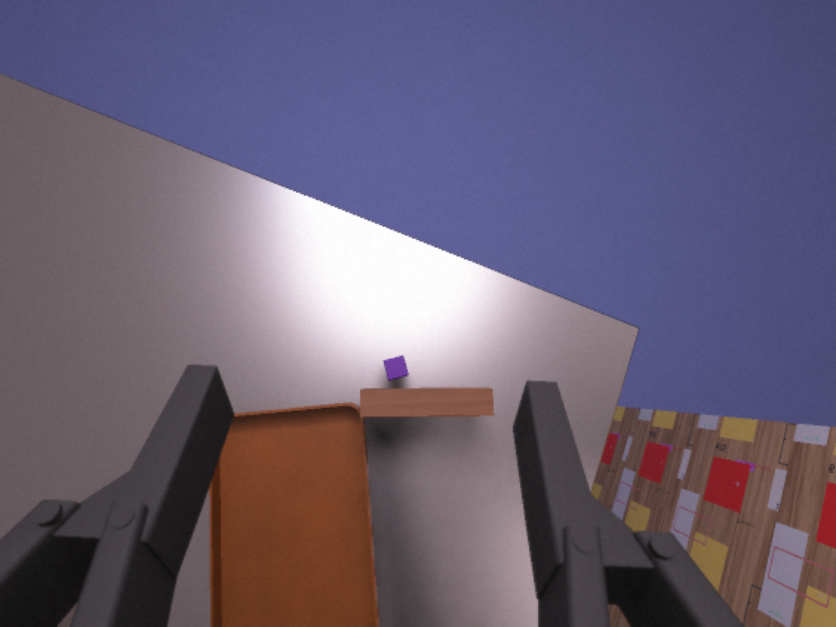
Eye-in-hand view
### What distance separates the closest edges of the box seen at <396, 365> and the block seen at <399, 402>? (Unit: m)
0.007m

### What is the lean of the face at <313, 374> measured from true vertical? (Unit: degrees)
90°

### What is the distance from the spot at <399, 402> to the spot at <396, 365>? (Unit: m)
0.047m

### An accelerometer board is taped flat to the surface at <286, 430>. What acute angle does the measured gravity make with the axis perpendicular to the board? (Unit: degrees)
0°

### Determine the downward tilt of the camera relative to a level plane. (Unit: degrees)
81°

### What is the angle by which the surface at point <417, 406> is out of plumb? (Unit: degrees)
90°

